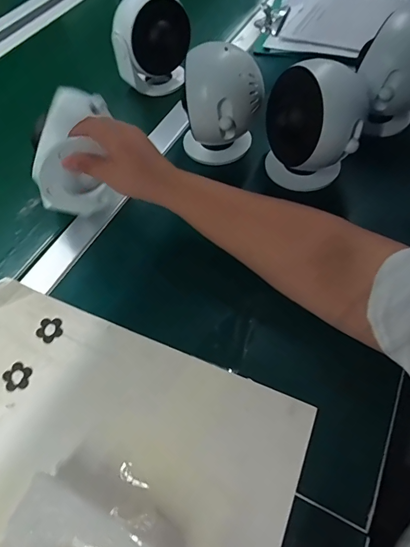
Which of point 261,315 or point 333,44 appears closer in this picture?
point 261,315

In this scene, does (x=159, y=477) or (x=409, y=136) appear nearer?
(x=159, y=477)

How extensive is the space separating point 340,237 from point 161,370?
20.1 cm

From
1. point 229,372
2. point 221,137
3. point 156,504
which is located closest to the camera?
point 156,504

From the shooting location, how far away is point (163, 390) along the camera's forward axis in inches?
13.86

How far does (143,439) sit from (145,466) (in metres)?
0.02

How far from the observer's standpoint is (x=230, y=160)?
1.693ft

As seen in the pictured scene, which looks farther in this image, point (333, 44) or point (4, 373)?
point (333, 44)

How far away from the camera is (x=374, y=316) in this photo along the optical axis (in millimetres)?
295

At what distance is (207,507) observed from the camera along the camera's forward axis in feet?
0.99

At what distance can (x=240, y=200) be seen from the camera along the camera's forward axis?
378 mm

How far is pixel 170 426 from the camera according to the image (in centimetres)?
33.4

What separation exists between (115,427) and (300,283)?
0.693 ft

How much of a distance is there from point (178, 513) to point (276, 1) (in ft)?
2.94

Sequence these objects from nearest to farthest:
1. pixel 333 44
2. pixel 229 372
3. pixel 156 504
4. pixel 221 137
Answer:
1. pixel 156 504
2. pixel 229 372
3. pixel 221 137
4. pixel 333 44

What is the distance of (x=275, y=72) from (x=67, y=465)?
67.2 centimetres

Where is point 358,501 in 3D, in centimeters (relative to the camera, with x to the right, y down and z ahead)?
(11.4, 16.9, 30.0)

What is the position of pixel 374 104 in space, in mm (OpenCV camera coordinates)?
(210, -209, 483)

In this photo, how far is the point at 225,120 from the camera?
445 mm

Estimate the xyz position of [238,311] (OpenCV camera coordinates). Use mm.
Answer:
(32, 37, 383)

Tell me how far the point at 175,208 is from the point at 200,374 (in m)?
0.17

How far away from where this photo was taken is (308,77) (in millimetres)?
393

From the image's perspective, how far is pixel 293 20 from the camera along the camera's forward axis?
2.337 feet
